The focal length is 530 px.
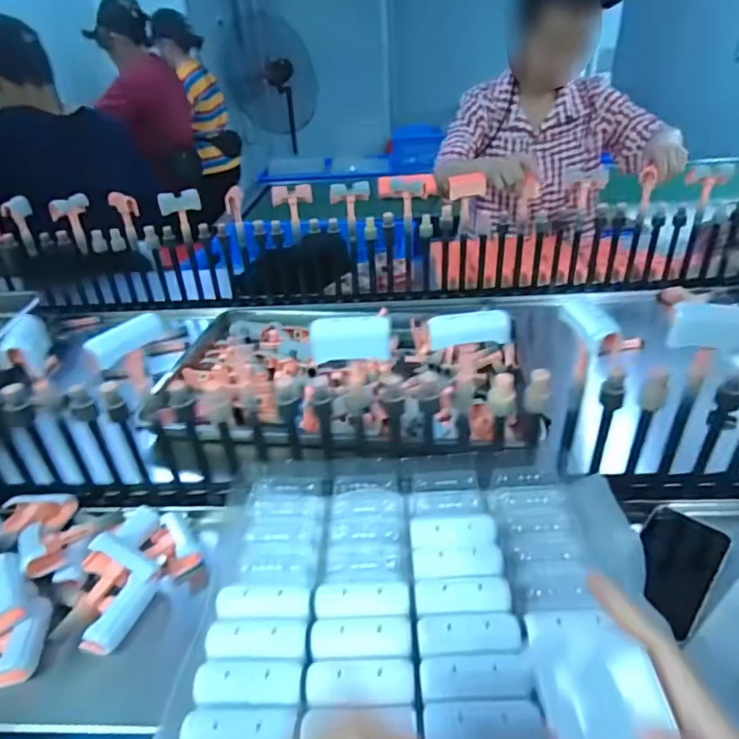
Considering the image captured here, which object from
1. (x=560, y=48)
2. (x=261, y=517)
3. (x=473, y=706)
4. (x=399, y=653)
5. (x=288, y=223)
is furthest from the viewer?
(x=560, y=48)

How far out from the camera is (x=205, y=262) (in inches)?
45.66

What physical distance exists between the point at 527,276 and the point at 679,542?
0.654m

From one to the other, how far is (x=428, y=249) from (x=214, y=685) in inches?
36.45

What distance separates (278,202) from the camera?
41.88 inches

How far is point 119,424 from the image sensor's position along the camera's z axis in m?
0.608

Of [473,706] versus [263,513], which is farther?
[263,513]

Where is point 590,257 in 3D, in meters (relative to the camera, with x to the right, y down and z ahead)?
(0.473, -0.241, 1.130)

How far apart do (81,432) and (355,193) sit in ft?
2.259

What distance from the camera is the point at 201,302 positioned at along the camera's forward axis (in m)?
1.227

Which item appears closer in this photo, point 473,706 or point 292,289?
point 473,706

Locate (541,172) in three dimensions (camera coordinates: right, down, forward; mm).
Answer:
(435, -497, 1332)

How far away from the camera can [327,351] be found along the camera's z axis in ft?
1.707

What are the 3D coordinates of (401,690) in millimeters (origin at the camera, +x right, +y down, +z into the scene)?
(22, 223, 366)

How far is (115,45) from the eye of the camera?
2.263 m

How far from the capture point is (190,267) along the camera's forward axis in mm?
1174

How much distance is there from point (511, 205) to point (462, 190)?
0.353ft

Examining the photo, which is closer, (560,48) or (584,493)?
(584,493)

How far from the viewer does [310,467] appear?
621 millimetres

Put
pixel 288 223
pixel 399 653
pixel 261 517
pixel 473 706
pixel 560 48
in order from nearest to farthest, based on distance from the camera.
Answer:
pixel 473 706 → pixel 399 653 → pixel 261 517 → pixel 288 223 → pixel 560 48

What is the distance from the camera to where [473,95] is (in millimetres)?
1334

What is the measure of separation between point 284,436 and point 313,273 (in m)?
0.644

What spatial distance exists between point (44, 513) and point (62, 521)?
0.032 m
